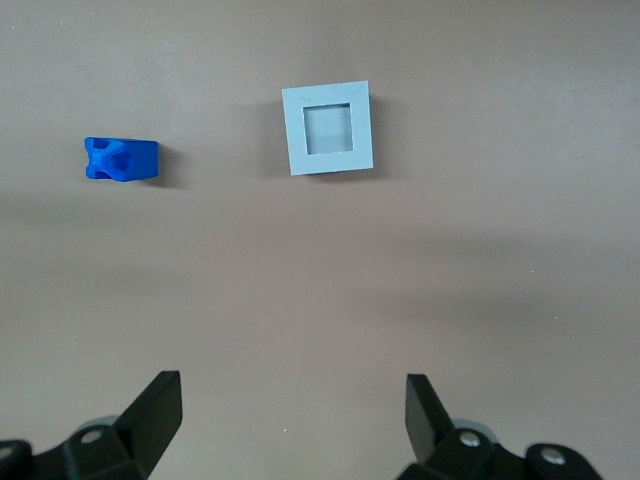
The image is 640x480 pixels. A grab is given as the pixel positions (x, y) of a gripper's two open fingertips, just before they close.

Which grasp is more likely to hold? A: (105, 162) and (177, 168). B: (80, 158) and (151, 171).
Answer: B

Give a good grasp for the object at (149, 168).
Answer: [[106, 123], [122, 193]]

